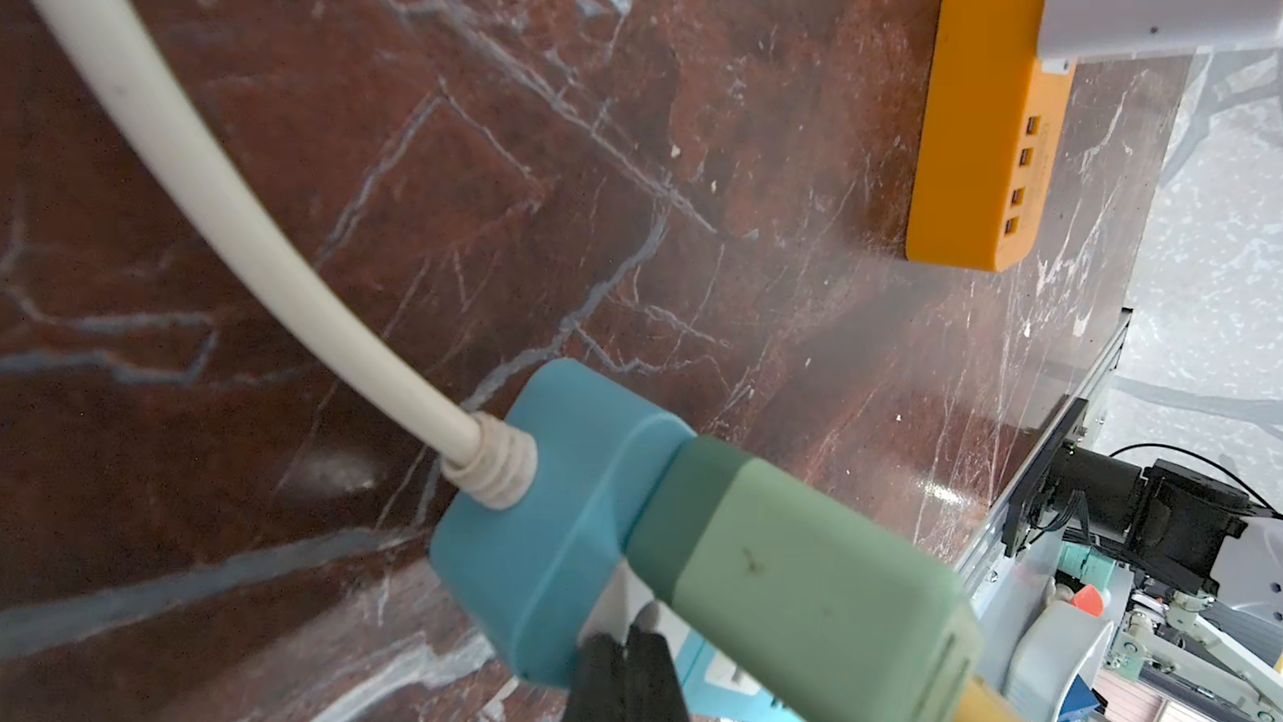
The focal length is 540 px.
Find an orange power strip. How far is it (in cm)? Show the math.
Position in the image: (994, 118)
Endpoints: (933, 60), (1071, 81)
Span in pixels = sqrt((1071 - 933)^2 + (81 - 60)^2) = 140 px
Actual span ≈ 4.9 cm
Distance = focal length * actual span / span in pixels = 540 * 4.9 / 140 = 18.9 cm
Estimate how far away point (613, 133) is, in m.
0.11
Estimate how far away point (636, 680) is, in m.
0.08
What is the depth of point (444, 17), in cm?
8.3
